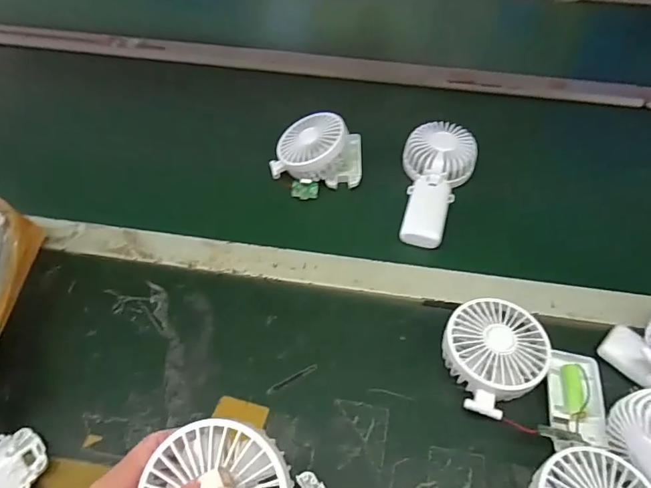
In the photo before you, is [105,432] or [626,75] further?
[626,75]

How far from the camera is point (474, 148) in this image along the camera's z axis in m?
0.568

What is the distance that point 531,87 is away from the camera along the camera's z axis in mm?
695

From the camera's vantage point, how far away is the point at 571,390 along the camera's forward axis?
0.410 meters

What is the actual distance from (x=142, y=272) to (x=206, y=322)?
0.318 feet

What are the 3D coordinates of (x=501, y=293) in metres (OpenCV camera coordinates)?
(0.180, 0.051, 0.471)

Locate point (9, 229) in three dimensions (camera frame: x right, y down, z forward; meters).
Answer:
(-0.307, -0.014, 0.448)

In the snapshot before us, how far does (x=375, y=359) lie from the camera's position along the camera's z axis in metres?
0.432

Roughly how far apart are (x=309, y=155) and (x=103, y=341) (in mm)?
297

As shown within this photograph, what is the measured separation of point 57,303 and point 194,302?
5.43 inches

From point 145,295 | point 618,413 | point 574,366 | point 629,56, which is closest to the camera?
point 618,413

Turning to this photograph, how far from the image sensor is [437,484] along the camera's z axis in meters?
0.368

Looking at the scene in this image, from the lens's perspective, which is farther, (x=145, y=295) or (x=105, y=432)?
(x=145, y=295)

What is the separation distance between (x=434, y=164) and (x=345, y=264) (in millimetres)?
173

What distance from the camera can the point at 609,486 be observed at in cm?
33.1

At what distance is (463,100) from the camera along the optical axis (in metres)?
0.712

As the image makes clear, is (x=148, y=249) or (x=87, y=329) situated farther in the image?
(x=148, y=249)

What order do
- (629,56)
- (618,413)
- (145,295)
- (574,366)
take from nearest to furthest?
(618,413)
(574,366)
(145,295)
(629,56)

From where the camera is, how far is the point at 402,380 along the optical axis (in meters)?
0.419

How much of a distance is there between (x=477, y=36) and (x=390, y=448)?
1.021 meters

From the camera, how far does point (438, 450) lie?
15.13 inches

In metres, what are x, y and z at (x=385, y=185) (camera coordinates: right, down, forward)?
(0.074, -0.072, 0.568)

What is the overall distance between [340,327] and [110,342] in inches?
8.67
